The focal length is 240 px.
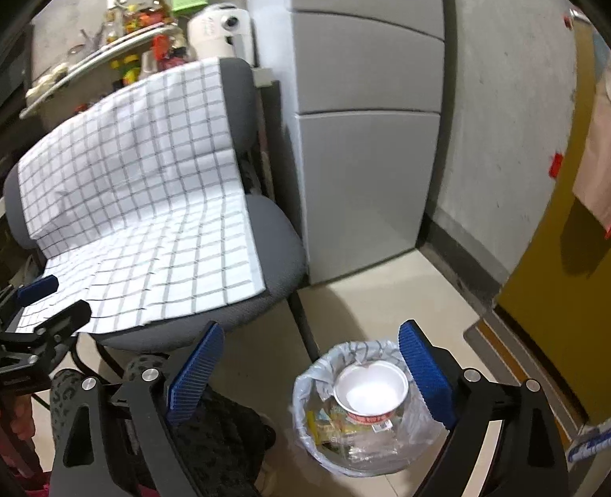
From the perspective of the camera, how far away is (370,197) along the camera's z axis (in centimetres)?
73.5

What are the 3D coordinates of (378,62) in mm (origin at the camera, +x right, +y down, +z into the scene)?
(179, -473, 465)

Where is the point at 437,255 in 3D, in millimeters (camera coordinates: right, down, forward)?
(582, 26, 964)

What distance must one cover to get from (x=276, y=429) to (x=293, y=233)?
524 mm

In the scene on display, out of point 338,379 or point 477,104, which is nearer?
point 338,379

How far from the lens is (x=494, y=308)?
702 mm

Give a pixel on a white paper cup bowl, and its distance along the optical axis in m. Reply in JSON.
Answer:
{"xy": [371, 393], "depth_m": 0.423}

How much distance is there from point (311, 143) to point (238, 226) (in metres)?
0.284

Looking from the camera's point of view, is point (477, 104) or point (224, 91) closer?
point (224, 91)

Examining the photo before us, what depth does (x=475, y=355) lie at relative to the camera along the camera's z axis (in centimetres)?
61.5

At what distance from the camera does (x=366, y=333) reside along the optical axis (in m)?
0.743

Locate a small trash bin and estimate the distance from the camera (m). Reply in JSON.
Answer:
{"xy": [327, 445], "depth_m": 0.365}

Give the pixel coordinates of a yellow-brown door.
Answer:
(565, 266)

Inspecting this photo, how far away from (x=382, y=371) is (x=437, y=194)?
2.469 ft

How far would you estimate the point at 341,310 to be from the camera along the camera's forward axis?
821 millimetres

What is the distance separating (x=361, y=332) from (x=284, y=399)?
0.326m

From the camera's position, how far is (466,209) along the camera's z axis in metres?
0.755

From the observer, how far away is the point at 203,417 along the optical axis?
255 mm

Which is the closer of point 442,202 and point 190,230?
point 190,230

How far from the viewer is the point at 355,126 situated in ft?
1.855
